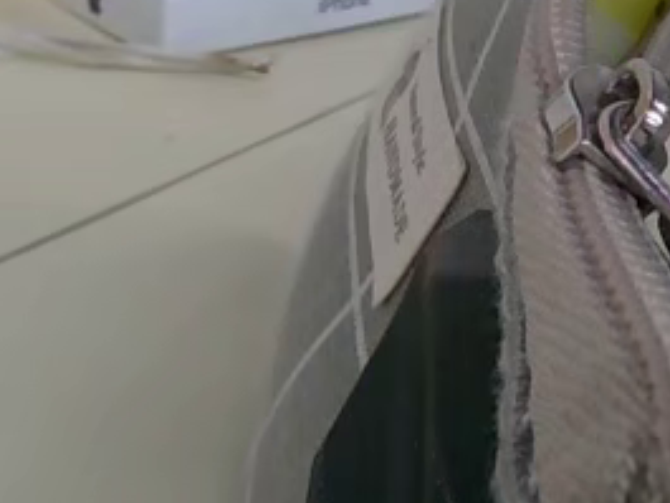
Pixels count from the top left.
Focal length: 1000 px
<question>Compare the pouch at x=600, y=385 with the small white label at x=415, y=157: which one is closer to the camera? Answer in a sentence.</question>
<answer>Of the pouch at x=600, y=385 and the small white label at x=415, y=157, the shallower in depth is the pouch.</answer>
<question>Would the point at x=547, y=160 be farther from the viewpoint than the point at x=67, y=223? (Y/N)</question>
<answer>N.</answer>
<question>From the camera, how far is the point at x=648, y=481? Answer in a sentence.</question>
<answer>The camera depth at the point at x=648, y=481 is 2.1 in.</answer>
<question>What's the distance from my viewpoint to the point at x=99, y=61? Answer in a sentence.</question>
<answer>In this image, the depth of the point at x=99, y=61 is roughly 14.3 in.</answer>
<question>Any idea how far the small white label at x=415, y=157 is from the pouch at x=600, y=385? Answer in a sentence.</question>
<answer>The estimated distance from the pouch at x=600, y=385 to the small white label at x=415, y=157 is 2.4 in.</answer>
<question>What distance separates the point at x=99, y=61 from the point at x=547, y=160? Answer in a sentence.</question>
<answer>The segment joining the point at x=99, y=61 and the point at x=547, y=160 has a length of 12.4 in.</answer>
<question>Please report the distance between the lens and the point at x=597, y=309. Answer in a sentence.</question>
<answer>Along the camera's viewing axis, the point at x=597, y=309 is 2.4 in out.</answer>
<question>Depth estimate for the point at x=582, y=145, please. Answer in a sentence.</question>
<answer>The camera depth at the point at x=582, y=145 is 2.7 in.</answer>
